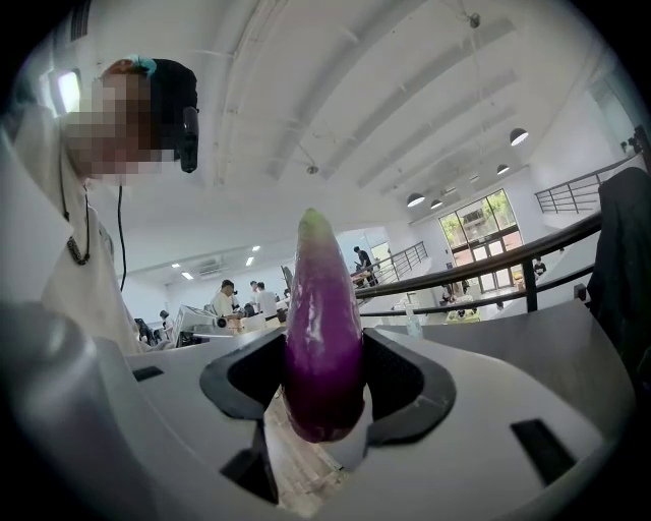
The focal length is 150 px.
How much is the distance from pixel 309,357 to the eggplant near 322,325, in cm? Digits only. 2.0
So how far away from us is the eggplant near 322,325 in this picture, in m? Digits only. 0.083
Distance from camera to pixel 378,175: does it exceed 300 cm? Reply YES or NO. YES
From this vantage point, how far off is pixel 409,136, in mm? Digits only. 3056
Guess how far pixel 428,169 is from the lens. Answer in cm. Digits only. 424.2
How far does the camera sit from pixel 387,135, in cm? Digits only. 293.6
